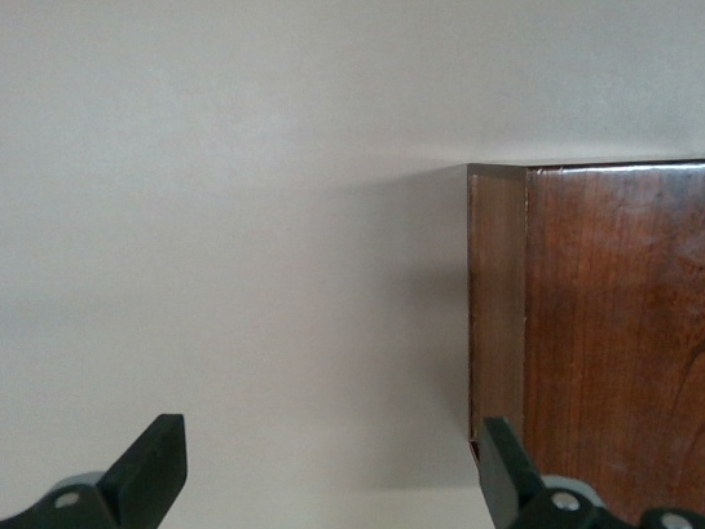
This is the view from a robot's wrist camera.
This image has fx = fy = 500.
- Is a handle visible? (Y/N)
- N
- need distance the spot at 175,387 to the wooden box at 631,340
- It comes to 0.503 meters.
